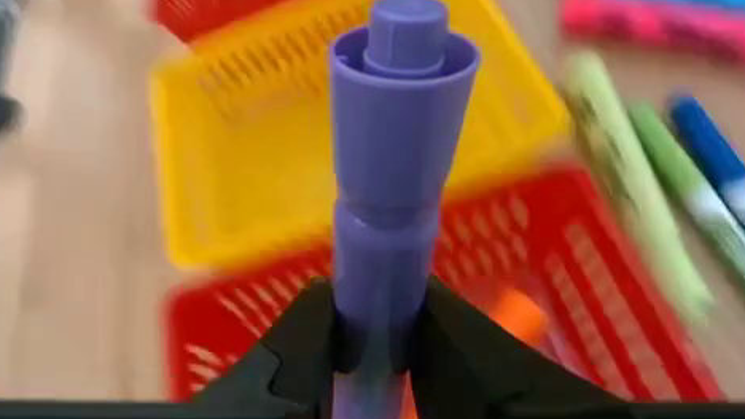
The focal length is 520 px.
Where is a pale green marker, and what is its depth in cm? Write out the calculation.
Position in the image: (602, 117)
Opposite edges: (573, 58), (696, 322)
Apparent size = √((696 - 573)² + (322 - 58)²) = 291 px
Physical size ≈ 12.0 cm
Depth = focal length × physical size / apparent size = 520 × 12.0 / 291 = 21.4 cm
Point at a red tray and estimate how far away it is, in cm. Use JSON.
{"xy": [530, 234], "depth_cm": 19.3}
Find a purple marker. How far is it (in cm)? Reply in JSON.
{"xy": [403, 62], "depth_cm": 6.2}
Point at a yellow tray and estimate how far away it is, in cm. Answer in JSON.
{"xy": [237, 94], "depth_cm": 26.6}
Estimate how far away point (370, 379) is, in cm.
9.3
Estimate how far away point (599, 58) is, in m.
0.245
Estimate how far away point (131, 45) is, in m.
0.353
